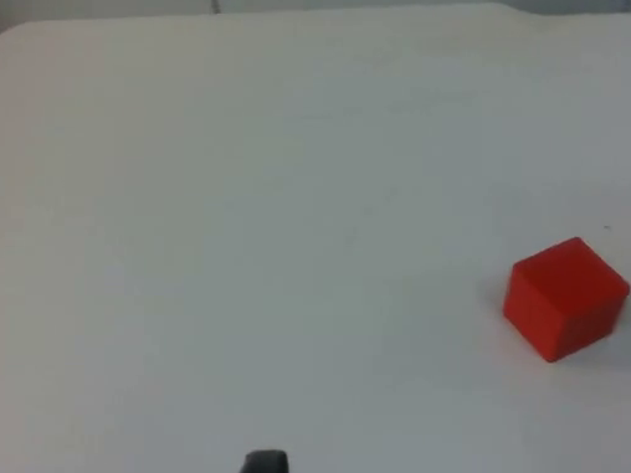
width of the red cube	6.4cm
